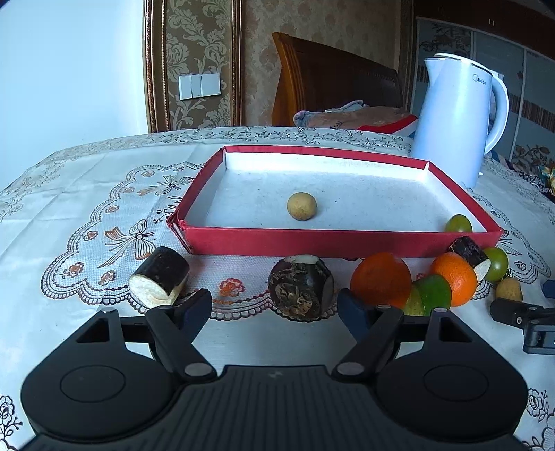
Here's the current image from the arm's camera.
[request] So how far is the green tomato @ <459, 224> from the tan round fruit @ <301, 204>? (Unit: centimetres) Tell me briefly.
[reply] As the crow flies, the green tomato @ <459, 224> to the tan round fruit @ <301, 204> is 16.4 centimetres.
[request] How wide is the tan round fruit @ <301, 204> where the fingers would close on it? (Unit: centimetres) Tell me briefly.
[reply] The width across the tan round fruit @ <301, 204> works out to 2.8 centimetres.
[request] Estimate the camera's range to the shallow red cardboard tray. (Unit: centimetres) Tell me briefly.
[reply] The depth of the shallow red cardboard tray is 19.5 centimetres.
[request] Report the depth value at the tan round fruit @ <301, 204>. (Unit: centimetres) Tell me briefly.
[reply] From the lens, the tan round fruit @ <301, 204> is about 24.4 centimetres away.
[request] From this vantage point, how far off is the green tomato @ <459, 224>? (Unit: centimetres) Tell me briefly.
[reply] The distance from the camera to the green tomato @ <459, 224> is 21.2 centimetres.
